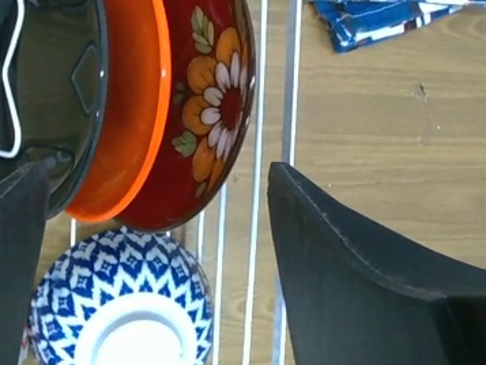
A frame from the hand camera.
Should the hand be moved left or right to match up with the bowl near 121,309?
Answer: left
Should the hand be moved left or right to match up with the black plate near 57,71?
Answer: left
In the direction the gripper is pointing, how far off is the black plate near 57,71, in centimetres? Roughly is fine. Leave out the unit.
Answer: 9
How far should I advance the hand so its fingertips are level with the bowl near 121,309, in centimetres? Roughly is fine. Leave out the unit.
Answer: 2
